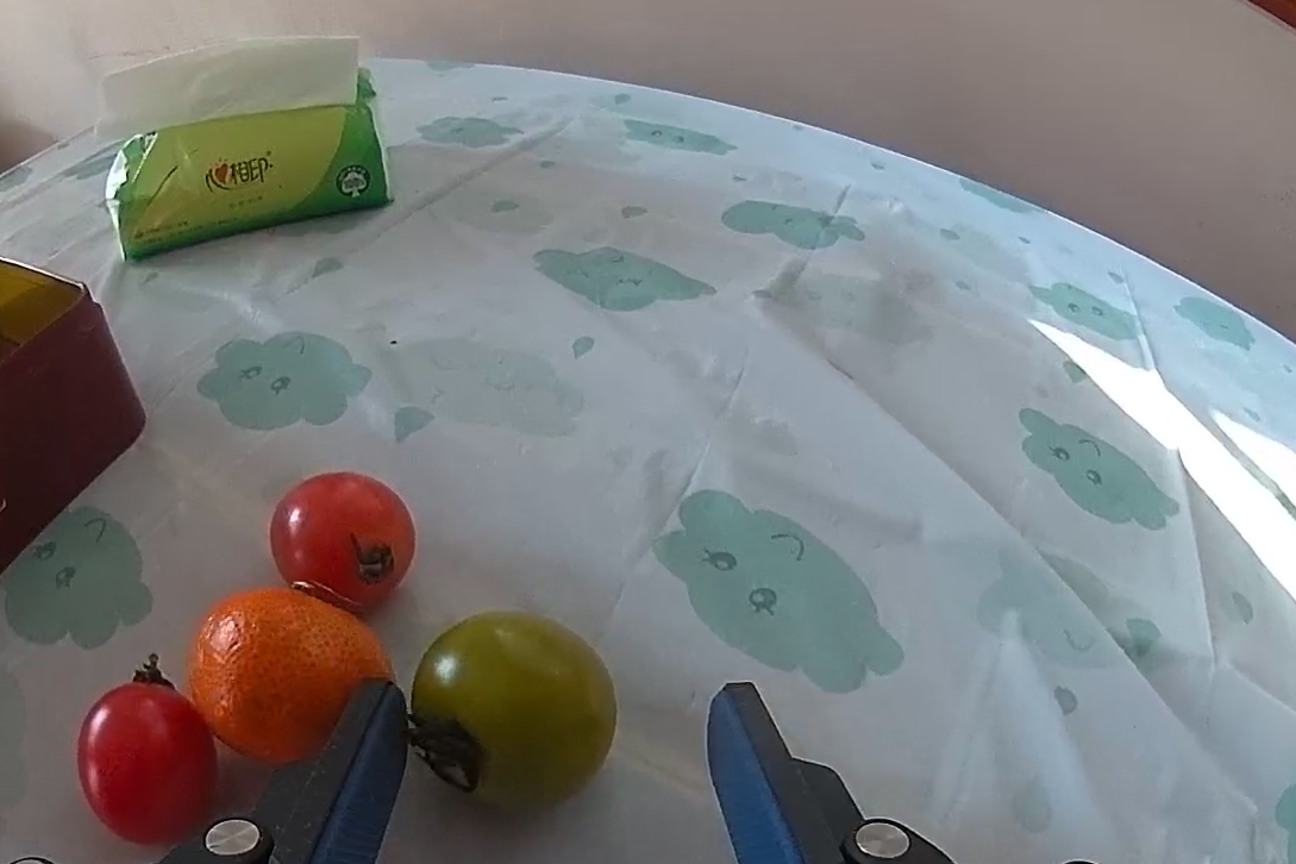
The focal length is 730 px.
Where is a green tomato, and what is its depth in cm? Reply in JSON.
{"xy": [514, 707], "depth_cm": 11.0}
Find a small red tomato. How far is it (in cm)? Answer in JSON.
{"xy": [343, 540], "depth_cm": 15.0}
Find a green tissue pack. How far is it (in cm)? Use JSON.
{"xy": [196, 180], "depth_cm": 27.7}
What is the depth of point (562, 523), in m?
0.183
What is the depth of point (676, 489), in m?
0.191
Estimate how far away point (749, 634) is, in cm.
16.0
